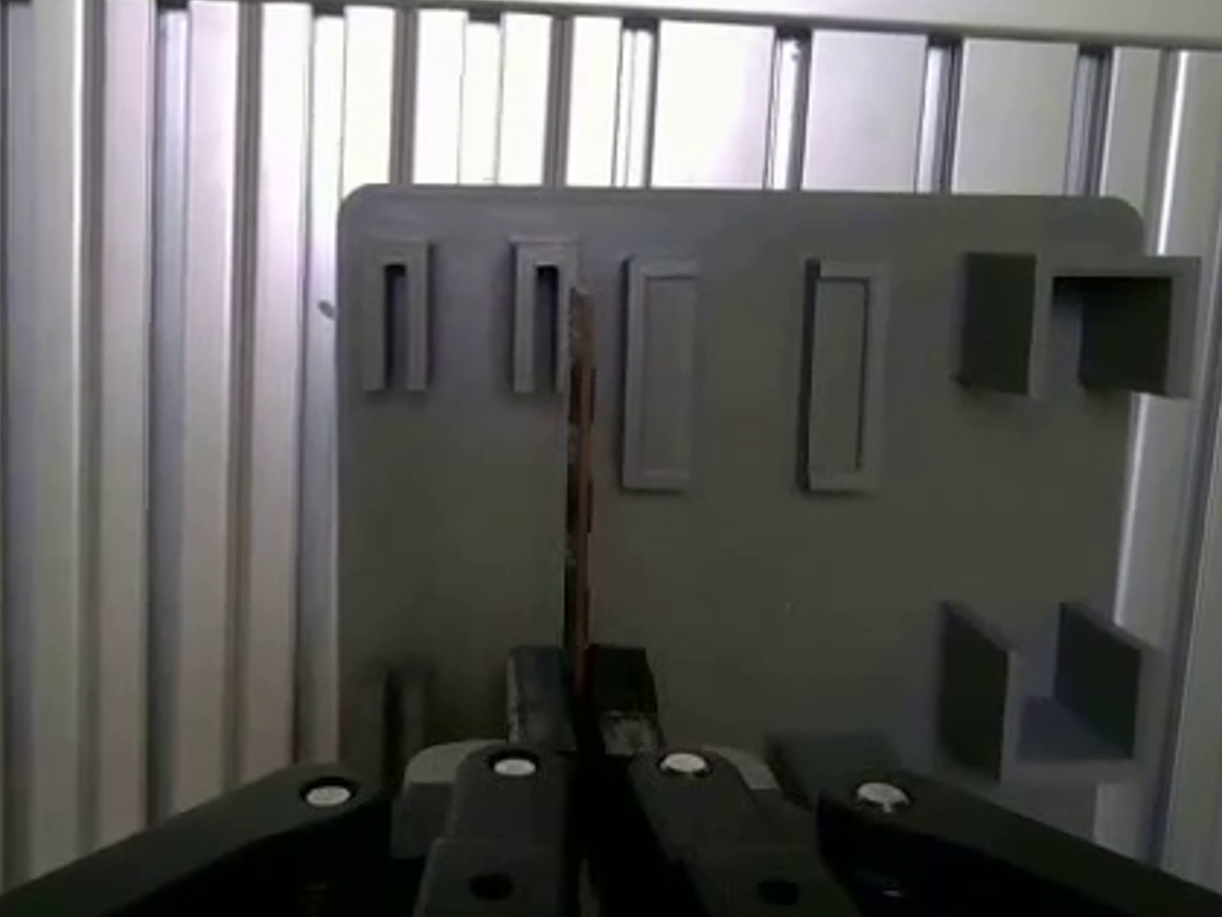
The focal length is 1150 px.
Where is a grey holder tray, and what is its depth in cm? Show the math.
Location: (862, 441)
Edge pixels: (341, 486), (1118, 512)
Size in pixels = sqrt((1118 - 341)^2 + (512 - 486)^2) = 777 px
Actual size ≈ 20.6 cm
Distance from the camera = focal length * actual size / size in pixels = 1150 * 20.6 / 777 = 30.5 cm
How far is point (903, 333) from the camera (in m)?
0.295
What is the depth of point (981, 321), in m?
0.285
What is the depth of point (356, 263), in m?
0.289
